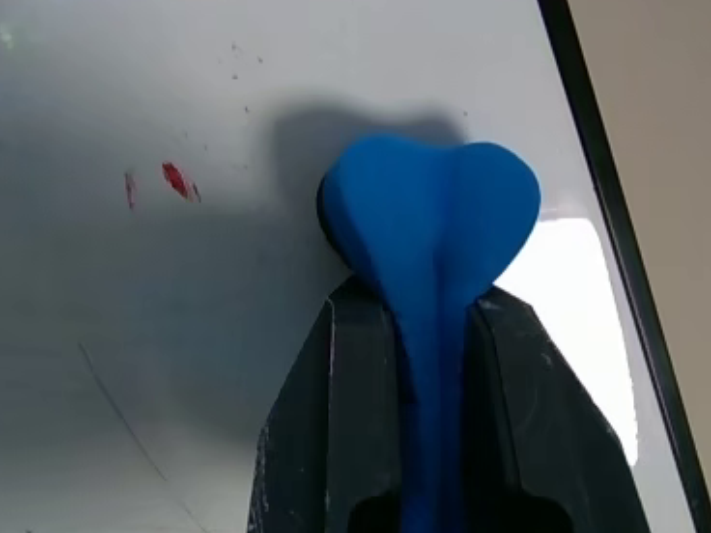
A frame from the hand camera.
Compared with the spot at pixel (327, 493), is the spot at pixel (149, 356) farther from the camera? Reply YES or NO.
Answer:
YES
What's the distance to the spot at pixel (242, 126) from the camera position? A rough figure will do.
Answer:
0.13 m
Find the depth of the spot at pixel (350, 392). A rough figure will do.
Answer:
0.09 m
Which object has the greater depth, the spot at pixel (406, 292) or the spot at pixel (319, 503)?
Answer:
The spot at pixel (406, 292)
